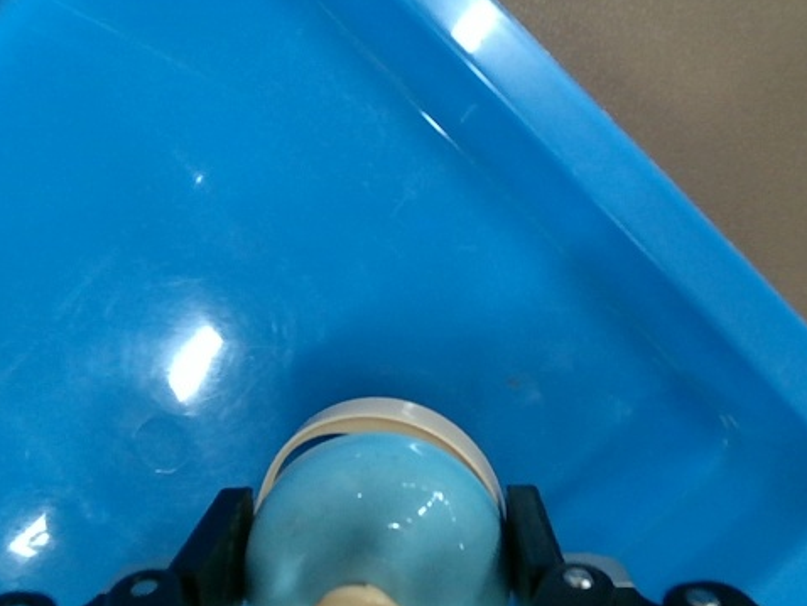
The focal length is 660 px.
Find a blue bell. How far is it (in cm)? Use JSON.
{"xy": [377, 541], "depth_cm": 12.8}
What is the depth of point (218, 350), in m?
0.175
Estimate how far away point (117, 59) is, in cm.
16.7
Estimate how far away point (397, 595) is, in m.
0.125
